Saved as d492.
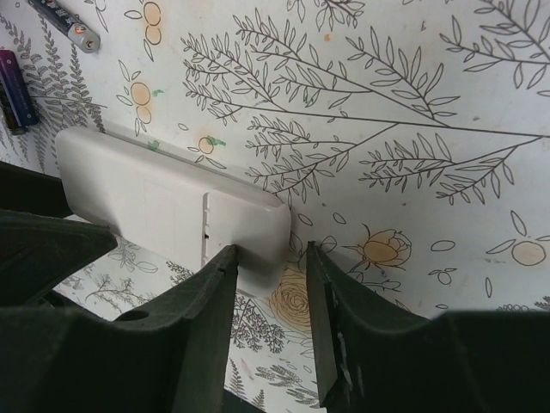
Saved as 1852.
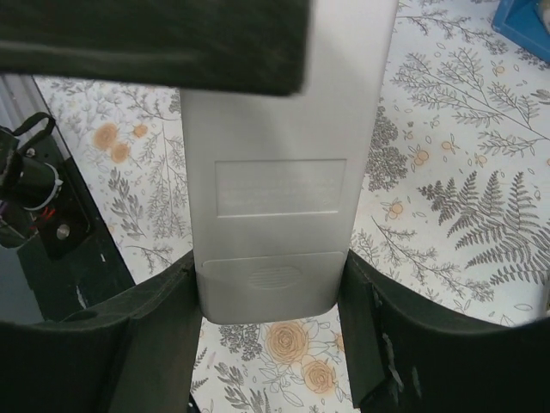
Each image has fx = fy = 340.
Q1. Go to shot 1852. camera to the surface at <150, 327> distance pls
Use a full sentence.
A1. The surface at <150, 327> lies at roughly 3.1 in from the camera.

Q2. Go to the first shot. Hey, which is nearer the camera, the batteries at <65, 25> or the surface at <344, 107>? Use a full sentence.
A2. The nearer to the camera, of the batteries at <65, 25> and the surface at <344, 107>, is the surface at <344, 107>.

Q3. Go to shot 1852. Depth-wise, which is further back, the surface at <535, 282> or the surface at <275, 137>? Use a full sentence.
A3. Comparing the surface at <535, 282> with the surface at <275, 137>, the object at greater depth is the surface at <535, 282>.

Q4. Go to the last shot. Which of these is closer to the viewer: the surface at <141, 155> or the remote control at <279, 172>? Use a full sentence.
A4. Measured from the camera, the closer of the surface at <141, 155> and the remote control at <279, 172> is the remote control at <279, 172>.

